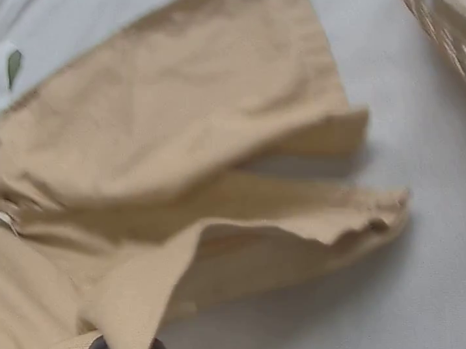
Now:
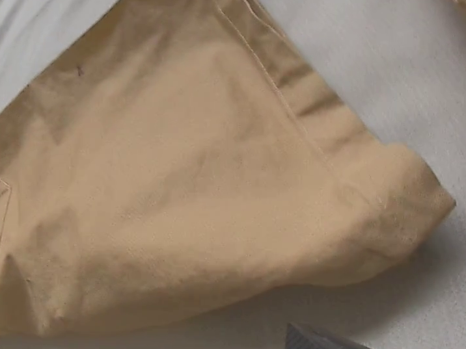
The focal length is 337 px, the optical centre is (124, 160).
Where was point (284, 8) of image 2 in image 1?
[320, 4]
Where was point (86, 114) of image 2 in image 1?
[156, 44]
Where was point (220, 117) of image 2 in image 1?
[263, 64]
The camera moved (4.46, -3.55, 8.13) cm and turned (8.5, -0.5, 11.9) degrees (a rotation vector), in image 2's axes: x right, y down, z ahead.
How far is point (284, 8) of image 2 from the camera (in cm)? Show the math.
Match in image 1: (320, 4)
Lens distortion: too large to triangulate
Depth by eye ~ 17.4 cm
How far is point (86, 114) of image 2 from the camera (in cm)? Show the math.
Match in image 1: (156, 44)
Lens distortion: small
With the camera's turn undone = (156, 44) rotated by (-8.5, 0.5, -11.9) degrees = (139, 93)
Disparity in x = 139 - 86 = 53 px
Pixels from centre = 139 - 124 = 15 px
Depth = (focal length * move right - pixels from centre * move ahead) / disparity = (337 * 4.46 - 15 * 8.13) / 53 = (1503.02 - 121.95) / 53 = 1381.07 / 53 = 26.1 cm
